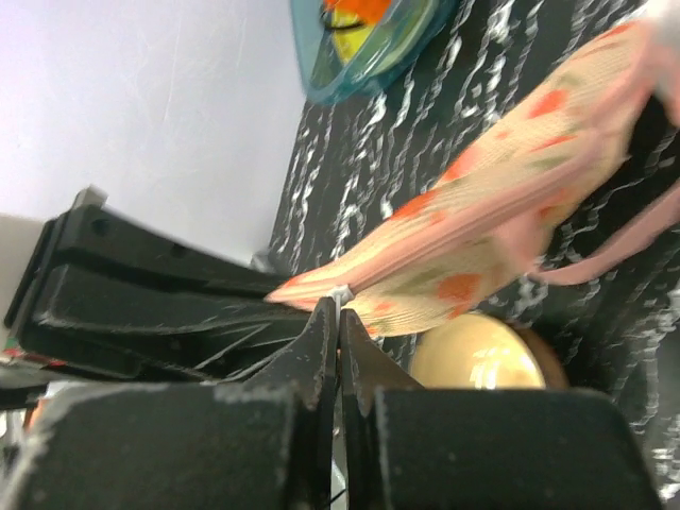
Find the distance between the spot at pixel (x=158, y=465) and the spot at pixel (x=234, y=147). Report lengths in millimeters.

794 mm

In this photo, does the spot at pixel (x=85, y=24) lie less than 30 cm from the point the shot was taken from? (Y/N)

N

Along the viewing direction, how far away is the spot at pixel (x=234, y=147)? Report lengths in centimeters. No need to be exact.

77 cm

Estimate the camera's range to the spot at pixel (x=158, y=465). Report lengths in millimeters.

30 mm

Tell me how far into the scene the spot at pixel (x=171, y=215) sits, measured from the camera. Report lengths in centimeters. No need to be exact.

77 cm

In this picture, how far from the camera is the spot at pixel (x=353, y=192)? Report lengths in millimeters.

582 mm

